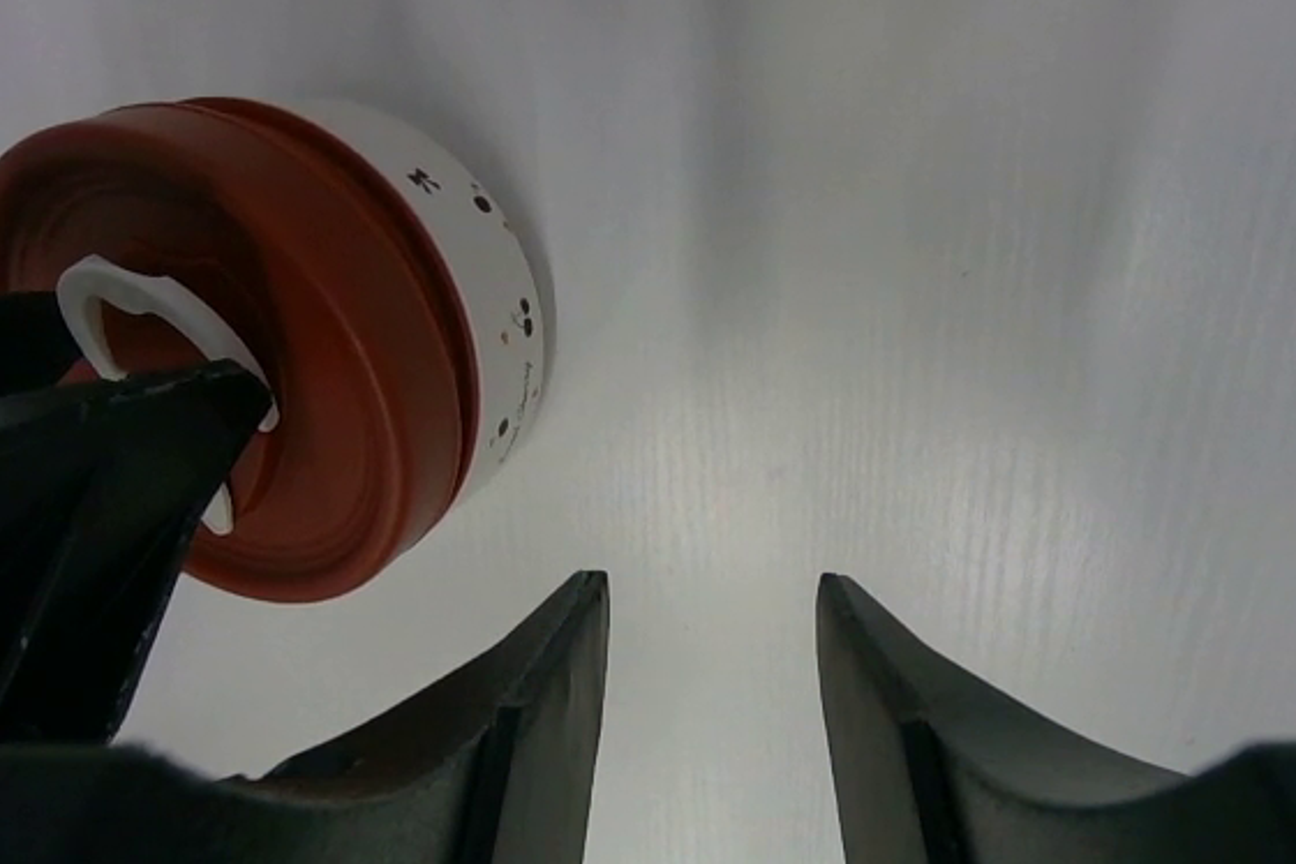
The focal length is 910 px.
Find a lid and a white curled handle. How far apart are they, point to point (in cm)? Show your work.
Lid: pixel (232, 199), depth: about 17.4 cm
White curled handle: pixel (93, 282), depth: about 18.0 cm
Gap in the image plane: about 3.5 cm
Depth gap = 18.0 - 17.4 = 0.6 cm
Total distance = sqrt(gap in the image plane^2 + depth gap^2) = sqrt(3.5^2 + 0.6^2) = 3.6 cm
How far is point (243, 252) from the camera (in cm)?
17.8
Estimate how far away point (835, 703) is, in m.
0.13
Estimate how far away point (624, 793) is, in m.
0.30
